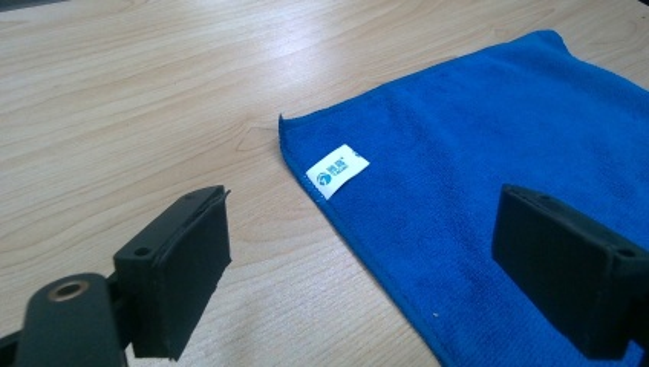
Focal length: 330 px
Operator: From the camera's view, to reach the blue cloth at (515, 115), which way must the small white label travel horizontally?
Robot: right
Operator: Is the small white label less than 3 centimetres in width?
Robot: yes
